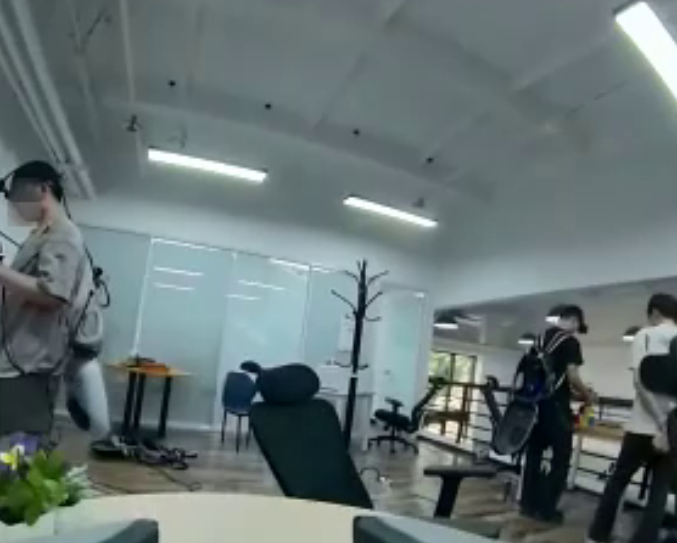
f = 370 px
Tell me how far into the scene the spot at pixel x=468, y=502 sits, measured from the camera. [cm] 269.4cm
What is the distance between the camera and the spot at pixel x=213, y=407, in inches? 159.2in
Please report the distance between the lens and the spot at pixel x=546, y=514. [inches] 96.8in
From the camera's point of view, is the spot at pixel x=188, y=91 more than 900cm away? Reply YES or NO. NO
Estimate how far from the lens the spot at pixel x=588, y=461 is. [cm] 347.5cm
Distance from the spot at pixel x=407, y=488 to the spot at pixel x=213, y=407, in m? 2.437m
